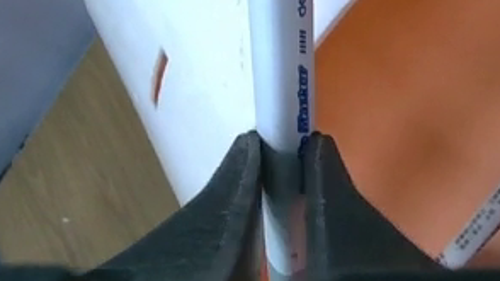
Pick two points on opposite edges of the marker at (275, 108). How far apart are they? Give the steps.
Physical span ~ 1.2 cm
Edge pixels: (255, 109), (313, 108)
Span in the image = sqrt((313 - 255)**2 + (109 - 108)**2) = 58 px
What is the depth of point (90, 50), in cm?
70.8
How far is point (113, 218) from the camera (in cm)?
60.8
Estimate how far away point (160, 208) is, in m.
0.572
